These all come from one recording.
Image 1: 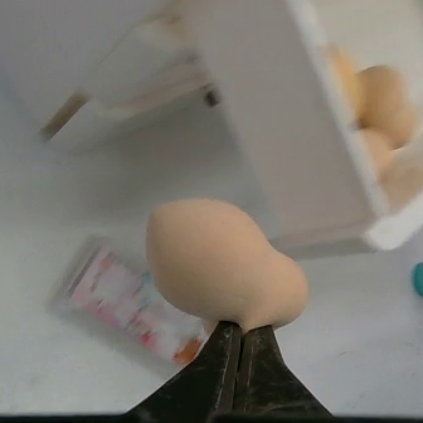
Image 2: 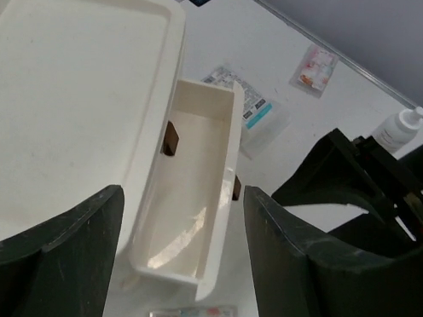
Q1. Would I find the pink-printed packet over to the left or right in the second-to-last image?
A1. Left

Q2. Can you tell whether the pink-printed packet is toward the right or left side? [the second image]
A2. Right

